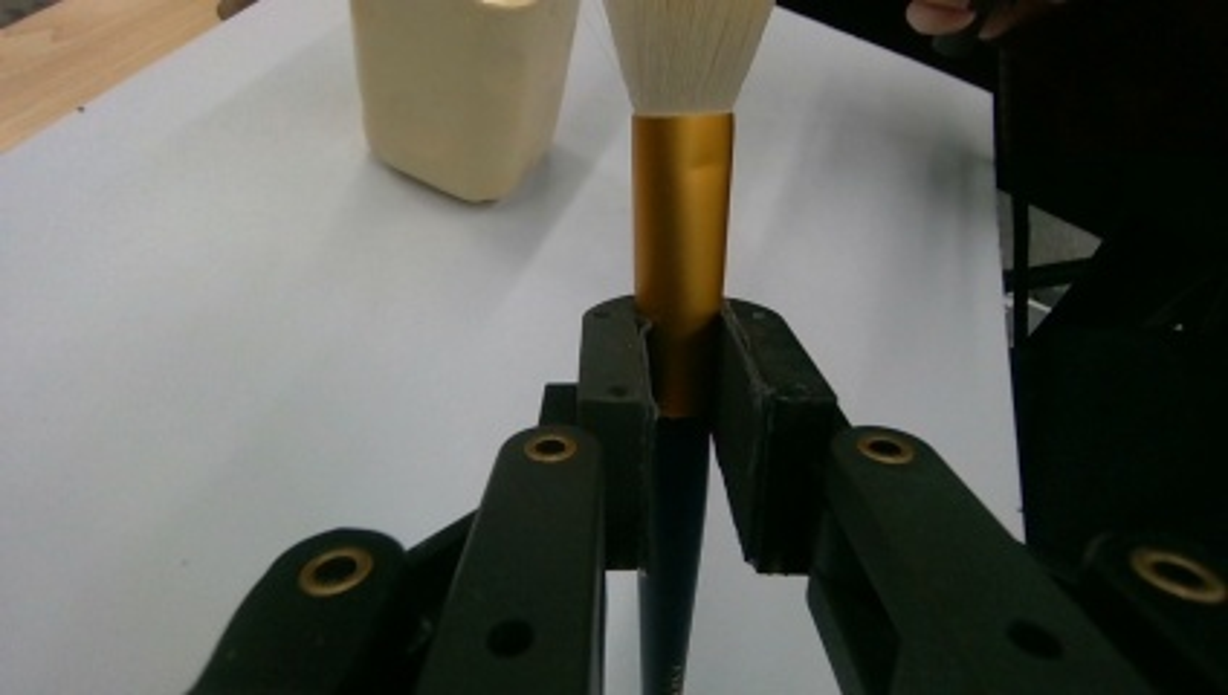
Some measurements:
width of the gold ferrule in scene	1.2 centimetres
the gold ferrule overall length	4.2 centimetres
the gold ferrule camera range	8.2 centimetres
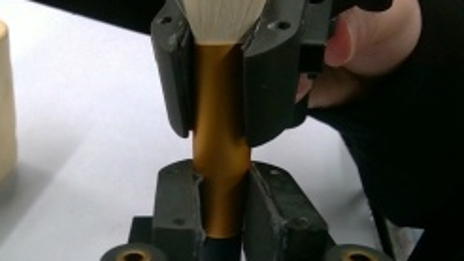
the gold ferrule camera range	8.9 centimetres
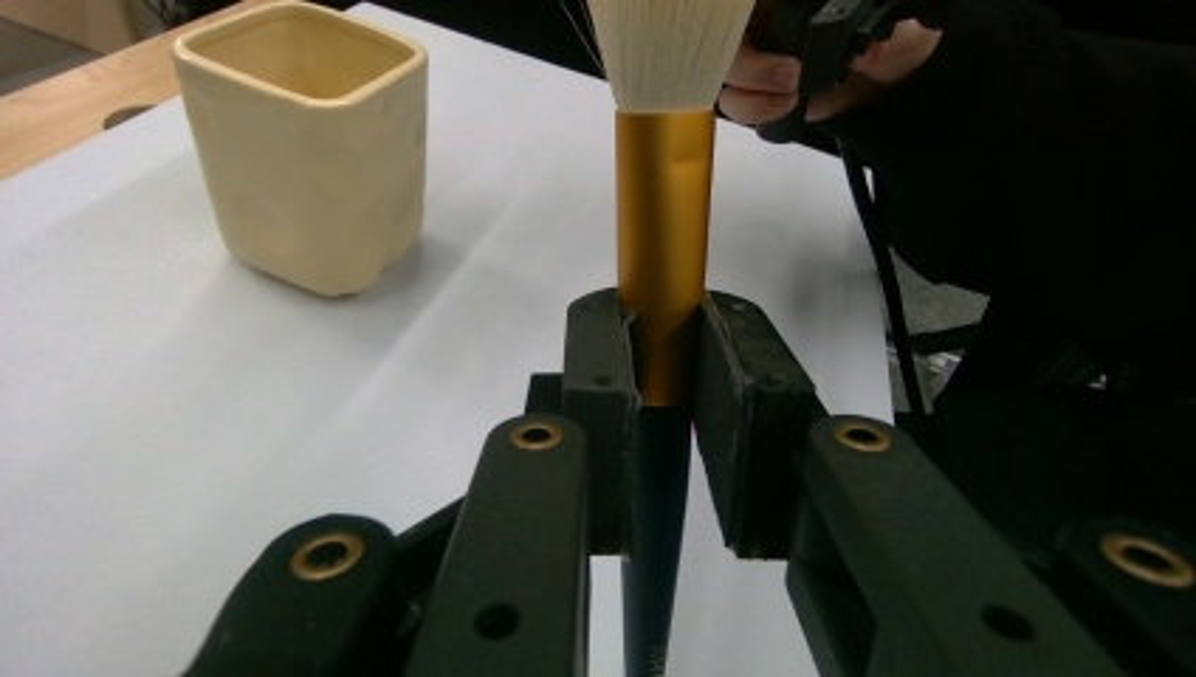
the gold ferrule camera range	8.3 centimetres
